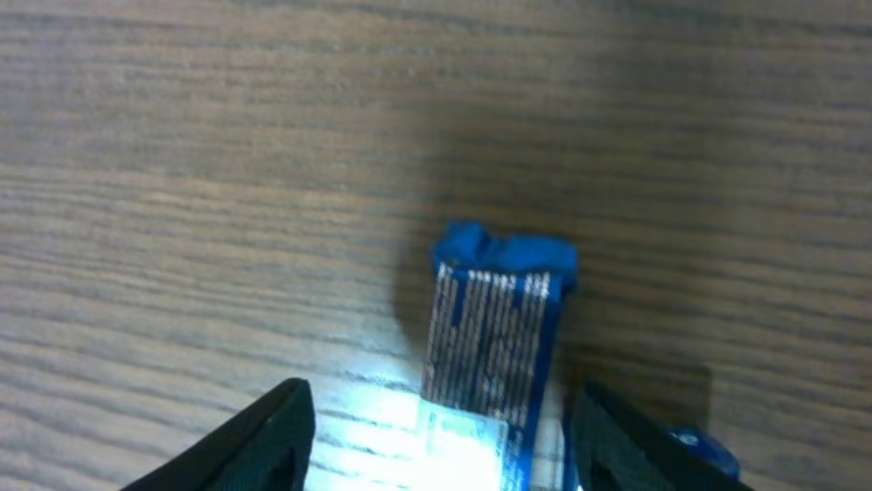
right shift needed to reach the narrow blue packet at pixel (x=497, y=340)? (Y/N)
Y
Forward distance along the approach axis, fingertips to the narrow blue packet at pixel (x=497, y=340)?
0.8 in
